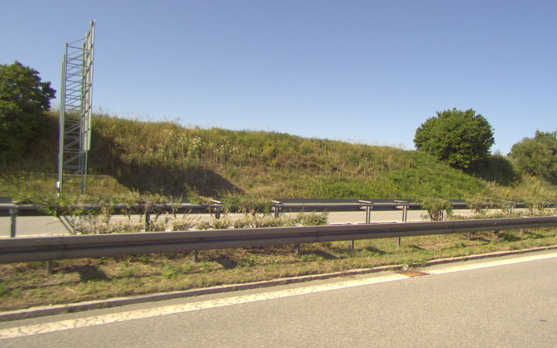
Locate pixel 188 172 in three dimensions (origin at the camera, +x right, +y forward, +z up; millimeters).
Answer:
(-5735, 24049, 83)

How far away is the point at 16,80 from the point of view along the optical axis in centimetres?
1992

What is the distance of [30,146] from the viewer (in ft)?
68.5

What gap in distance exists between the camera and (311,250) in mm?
7253

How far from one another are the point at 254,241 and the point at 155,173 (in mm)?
18179

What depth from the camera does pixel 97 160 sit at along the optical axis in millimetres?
22049

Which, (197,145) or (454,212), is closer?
(454,212)

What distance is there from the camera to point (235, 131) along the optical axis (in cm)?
3062

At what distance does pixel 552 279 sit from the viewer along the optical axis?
6.45 metres

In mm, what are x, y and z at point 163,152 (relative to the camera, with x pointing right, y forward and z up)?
(-7518, 24746, 1357)

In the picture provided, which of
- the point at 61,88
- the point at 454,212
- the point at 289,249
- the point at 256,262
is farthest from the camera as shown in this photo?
the point at 61,88

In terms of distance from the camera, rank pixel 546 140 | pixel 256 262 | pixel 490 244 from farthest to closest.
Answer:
pixel 546 140 → pixel 490 244 → pixel 256 262

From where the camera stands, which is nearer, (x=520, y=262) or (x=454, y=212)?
(x=520, y=262)

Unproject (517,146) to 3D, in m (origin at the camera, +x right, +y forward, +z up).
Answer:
(33.07, 52.99, 3.64)

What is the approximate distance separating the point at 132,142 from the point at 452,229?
20.4 meters

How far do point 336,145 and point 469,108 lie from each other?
1918 centimetres

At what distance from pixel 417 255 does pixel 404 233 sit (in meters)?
0.60

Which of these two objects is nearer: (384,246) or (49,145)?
(384,246)

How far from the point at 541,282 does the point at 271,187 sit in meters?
20.3

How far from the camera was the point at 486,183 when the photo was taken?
42.3m

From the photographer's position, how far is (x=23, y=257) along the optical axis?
14.7ft

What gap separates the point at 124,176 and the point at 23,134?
5.65 meters

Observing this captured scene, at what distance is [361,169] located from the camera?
33.3 meters
